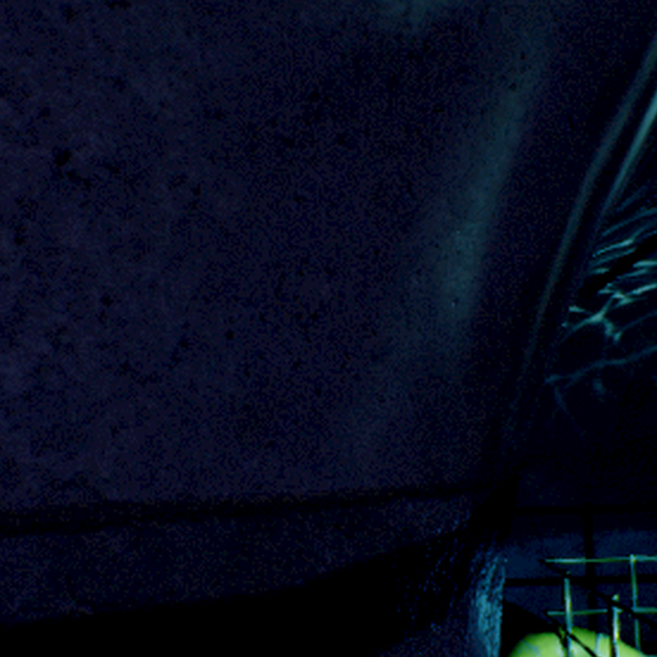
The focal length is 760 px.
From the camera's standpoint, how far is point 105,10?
2.08 ft

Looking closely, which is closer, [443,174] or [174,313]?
[174,313]

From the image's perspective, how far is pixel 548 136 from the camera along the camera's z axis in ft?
3.41

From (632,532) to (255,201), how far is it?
9050mm

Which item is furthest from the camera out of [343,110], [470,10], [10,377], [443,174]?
[443,174]

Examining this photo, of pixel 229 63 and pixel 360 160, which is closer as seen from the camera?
pixel 229 63

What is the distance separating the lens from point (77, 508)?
0.69 m

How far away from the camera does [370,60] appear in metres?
0.78

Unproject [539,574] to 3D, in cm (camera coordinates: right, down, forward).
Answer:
(247, 291, 863)

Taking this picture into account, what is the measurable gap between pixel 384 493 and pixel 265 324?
305mm

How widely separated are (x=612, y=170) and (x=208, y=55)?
871mm

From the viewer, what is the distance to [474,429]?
1.10 meters

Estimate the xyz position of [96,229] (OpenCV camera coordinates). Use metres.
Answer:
(-0.20, -0.08, 0.67)

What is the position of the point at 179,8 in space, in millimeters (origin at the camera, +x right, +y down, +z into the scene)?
(-123, -263, 663)

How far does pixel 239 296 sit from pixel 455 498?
0.50 meters

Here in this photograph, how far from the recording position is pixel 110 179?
67 cm

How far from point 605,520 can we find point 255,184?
8.94m

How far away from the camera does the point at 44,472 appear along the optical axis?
26.6 inches

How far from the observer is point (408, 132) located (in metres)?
0.84

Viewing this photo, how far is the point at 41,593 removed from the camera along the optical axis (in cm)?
68

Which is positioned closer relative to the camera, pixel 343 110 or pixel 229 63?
pixel 229 63

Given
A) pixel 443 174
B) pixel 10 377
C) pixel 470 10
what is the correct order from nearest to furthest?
1. pixel 10 377
2. pixel 470 10
3. pixel 443 174

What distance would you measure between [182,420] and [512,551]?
8649 millimetres
